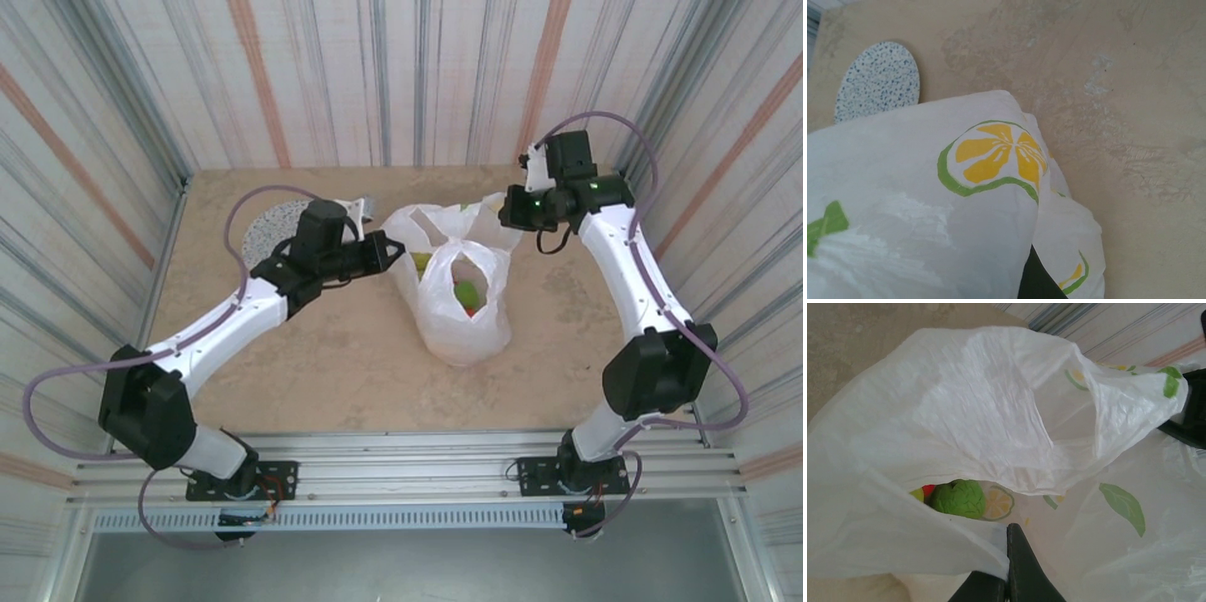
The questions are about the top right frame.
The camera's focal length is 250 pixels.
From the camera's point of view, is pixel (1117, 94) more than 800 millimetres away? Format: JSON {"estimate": false}
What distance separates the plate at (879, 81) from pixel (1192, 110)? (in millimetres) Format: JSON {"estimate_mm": 539}
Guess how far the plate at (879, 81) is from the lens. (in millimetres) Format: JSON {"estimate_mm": 510}
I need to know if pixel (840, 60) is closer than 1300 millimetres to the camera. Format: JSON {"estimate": true}
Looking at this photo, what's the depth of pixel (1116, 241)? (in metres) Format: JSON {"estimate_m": 0.293}
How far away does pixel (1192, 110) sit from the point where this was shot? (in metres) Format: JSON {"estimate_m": 0.279}
